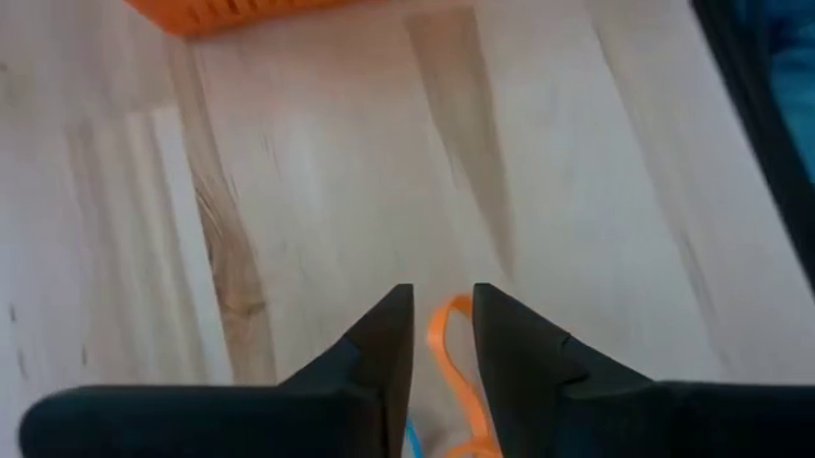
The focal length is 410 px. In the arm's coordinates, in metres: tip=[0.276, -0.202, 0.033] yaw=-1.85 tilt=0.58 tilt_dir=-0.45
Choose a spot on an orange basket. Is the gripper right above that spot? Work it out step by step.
Orange basket: pixel (182, 23)
Spot straight below the gripper: (426, 309)
Offset right in the image ≈ -0.090 m
Offset up in the image ≈ 0.101 m
Image right, in the arm's axes = (cos(yaw), sin(yaw)) = (cos(-1.85), sin(-1.85)) = (-0.276, -0.961)
Image up, in the arm's axes = (-sin(yaw), cos(yaw)) = (0.961, -0.276)
Move = offset right × image right + offset up × image up = -0.090 × (-0.276, -0.961) + 0.101 × (0.961, -0.276) = (0.122, 0.059) m
Target = tip + move = (0.276, -0.202) + (0.122, 0.059) = (0.398, -0.143) m
Distance to move = √(0.122² + 0.059²) = 0.136 m
Lined up (within 0.02 m)? 0.136 ≥ 0.02, so no
